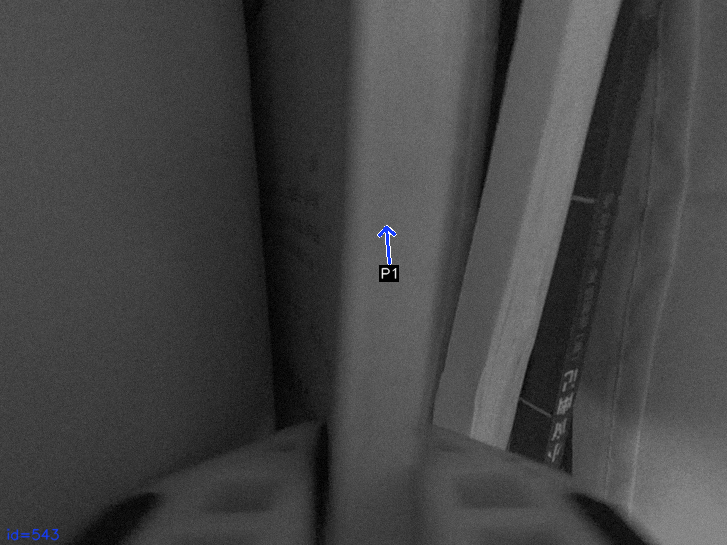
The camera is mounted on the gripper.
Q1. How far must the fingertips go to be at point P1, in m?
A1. 0.049 meters

